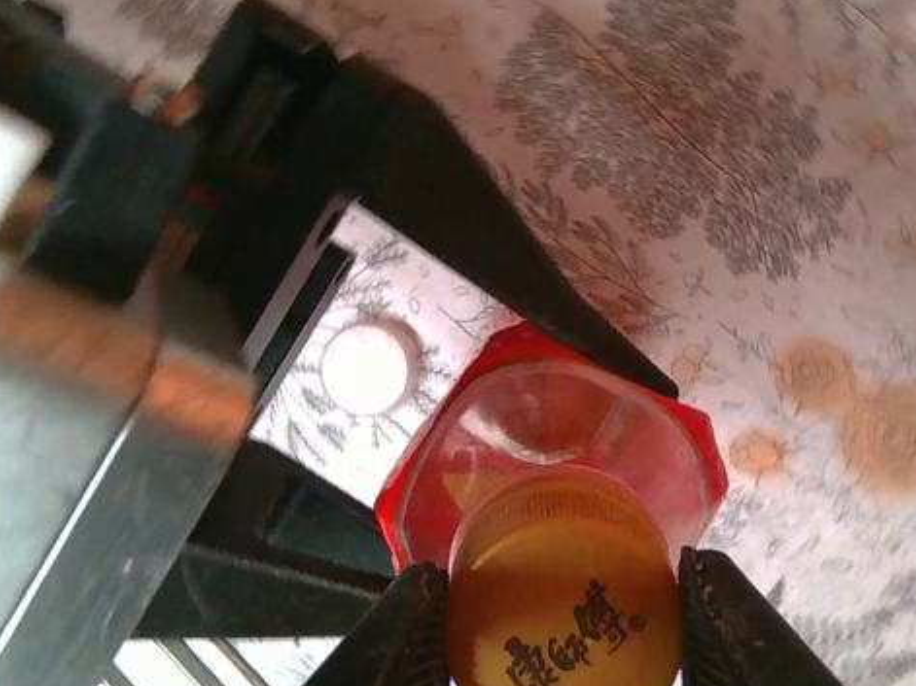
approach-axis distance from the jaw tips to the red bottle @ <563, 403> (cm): 5
